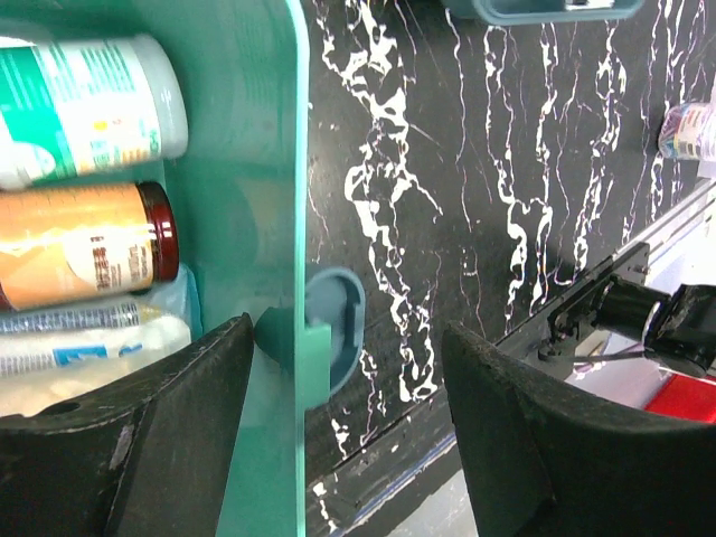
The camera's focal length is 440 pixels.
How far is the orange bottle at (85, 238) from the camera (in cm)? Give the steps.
Actual span ≈ 4.2 cm
Edges: (82, 187), (90, 298)
Span in pixels = √((90 − 82)² + (298 − 187)²) = 111 px
Distance = focal length × actual span / span in pixels = 440 × 4.2 / 111 = 16.6 cm
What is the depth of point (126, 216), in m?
0.164
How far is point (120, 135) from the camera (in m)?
0.154
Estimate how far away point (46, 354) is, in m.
0.154
